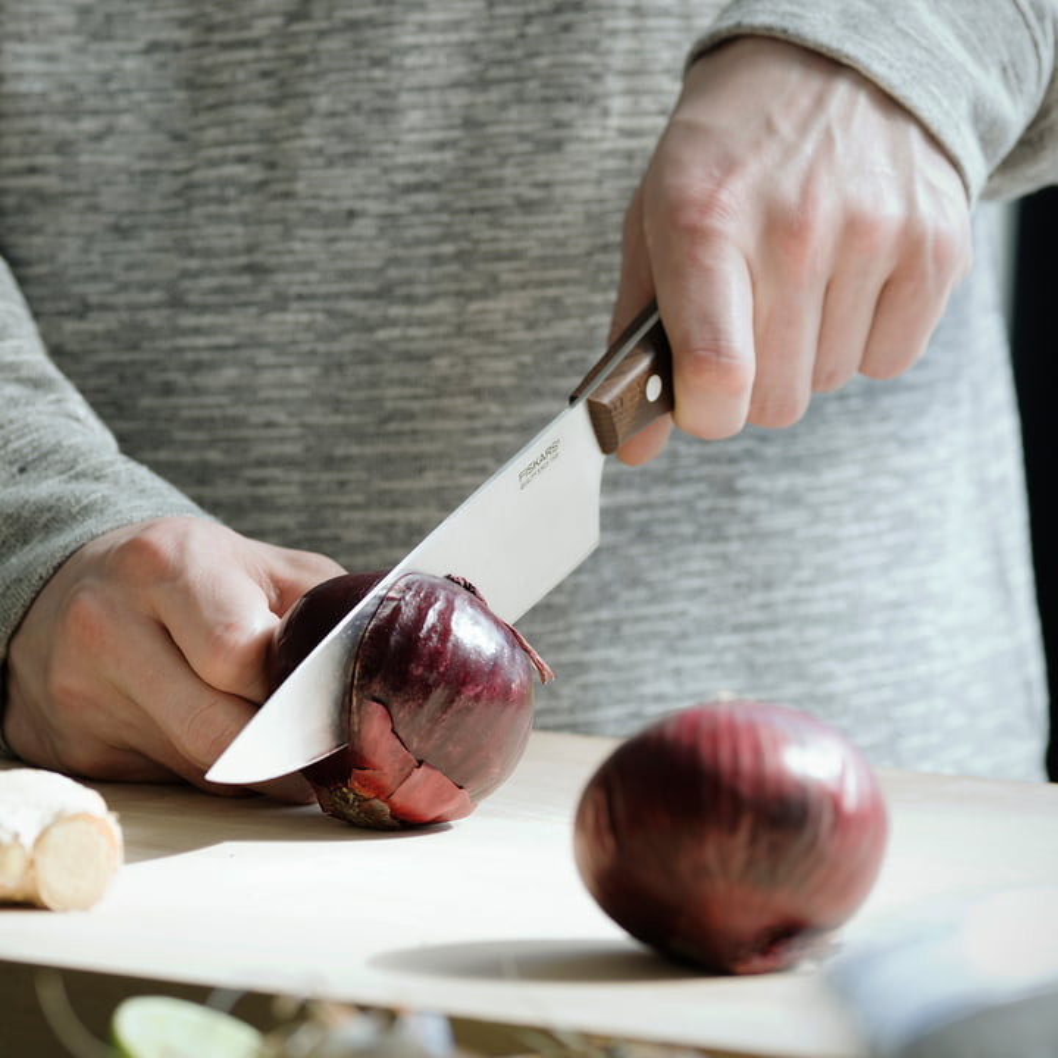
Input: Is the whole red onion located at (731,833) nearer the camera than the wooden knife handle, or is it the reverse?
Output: The whole red onion.
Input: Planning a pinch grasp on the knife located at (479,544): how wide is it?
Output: 3.9 centimetres.
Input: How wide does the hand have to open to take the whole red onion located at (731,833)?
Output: 7.4 centimetres.
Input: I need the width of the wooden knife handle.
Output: 2.8 centimetres.
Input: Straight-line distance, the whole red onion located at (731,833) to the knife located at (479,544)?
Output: 21.2 centimetres.
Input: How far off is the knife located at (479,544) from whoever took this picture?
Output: 72.7 centimetres.
